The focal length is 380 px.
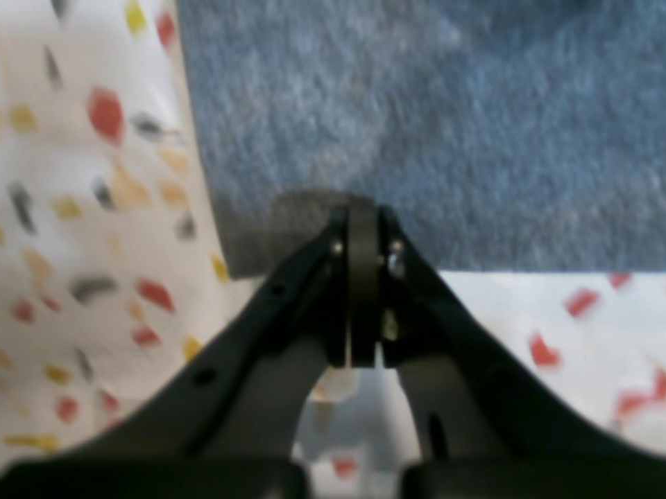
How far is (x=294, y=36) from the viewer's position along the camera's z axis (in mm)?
106

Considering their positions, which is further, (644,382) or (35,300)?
(35,300)

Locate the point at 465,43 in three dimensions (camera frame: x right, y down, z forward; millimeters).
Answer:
(34, -54, 96)

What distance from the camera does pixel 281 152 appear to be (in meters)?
0.116

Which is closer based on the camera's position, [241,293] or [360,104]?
[360,104]

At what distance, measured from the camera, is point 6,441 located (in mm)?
158

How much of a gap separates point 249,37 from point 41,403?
0.160m

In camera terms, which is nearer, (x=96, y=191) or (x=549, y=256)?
(x=549, y=256)

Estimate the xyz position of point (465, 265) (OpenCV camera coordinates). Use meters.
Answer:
(0.040, 0.005, 0.111)

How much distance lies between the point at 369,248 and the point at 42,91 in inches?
4.72

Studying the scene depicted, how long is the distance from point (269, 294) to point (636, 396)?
11.3 cm

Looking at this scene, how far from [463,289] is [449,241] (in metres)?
0.016

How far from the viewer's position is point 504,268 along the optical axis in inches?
4.28

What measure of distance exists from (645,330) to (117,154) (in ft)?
0.565

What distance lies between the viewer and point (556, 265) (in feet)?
0.344

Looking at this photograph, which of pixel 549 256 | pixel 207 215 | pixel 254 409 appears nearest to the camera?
pixel 254 409

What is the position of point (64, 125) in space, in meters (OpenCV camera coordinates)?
(-0.088, -0.041, 0.130)

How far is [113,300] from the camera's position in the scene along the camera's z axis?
144 millimetres

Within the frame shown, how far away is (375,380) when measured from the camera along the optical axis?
12.6 centimetres

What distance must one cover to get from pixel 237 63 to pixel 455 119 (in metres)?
0.064

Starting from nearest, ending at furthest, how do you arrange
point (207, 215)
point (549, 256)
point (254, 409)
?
1. point (254, 409)
2. point (549, 256)
3. point (207, 215)

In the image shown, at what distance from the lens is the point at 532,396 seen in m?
0.058

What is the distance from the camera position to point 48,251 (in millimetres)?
145
